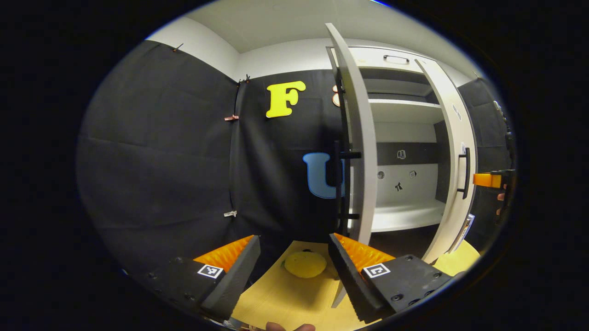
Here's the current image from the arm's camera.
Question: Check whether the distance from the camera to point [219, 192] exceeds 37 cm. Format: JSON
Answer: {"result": true}

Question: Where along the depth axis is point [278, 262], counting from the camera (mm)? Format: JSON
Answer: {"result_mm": 690}

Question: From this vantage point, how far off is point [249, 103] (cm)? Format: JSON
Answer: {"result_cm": 98.1}

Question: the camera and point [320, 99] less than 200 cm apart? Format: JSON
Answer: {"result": true}

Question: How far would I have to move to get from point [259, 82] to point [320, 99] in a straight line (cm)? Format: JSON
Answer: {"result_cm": 53.8}

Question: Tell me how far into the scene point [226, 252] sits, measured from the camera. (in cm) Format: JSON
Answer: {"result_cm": 9.7}

